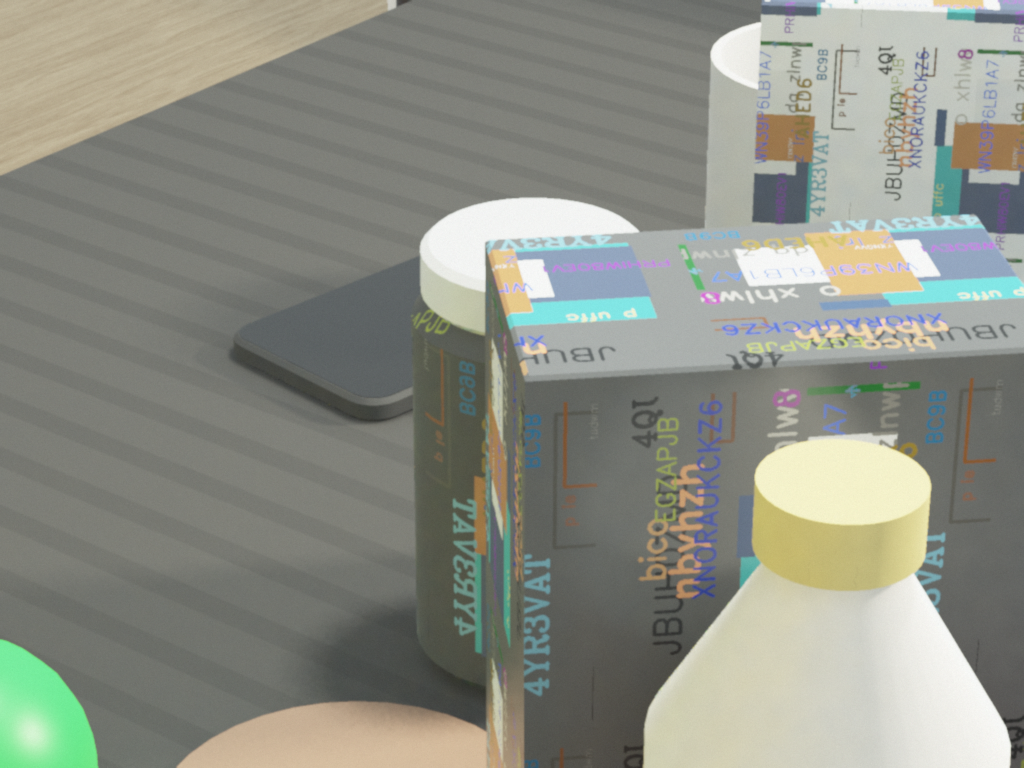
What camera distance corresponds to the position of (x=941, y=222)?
0.573 metres

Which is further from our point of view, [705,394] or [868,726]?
[705,394]

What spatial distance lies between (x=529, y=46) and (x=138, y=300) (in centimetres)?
28.1

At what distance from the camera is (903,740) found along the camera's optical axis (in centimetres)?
47.4

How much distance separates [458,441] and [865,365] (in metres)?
0.192

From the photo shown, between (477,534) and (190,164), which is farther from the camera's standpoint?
(190,164)

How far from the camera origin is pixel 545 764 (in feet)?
1.805

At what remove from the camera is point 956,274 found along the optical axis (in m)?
0.550

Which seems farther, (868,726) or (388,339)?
(388,339)

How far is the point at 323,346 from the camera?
89.2 cm

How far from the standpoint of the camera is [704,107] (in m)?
1.100

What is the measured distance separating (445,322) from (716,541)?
172 millimetres

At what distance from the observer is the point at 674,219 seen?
100.2 centimetres

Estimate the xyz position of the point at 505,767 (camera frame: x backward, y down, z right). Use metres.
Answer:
(-0.585, 0.081, -0.001)

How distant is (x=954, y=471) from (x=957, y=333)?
2.7cm

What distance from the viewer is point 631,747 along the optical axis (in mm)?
551

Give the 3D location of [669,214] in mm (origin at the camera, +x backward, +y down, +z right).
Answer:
(-1006, -62, 57)

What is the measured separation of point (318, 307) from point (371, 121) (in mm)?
186

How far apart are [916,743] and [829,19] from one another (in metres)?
0.235

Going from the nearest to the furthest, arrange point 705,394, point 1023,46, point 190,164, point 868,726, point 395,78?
point 868,726 < point 705,394 < point 1023,46 < point 190,164 < point 395,78

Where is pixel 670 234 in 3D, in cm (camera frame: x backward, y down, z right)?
(-56.7, -3.1, 3.2)

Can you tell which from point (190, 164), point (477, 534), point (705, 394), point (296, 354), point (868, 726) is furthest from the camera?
point (190, 164)

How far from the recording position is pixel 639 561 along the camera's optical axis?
20.92 inches
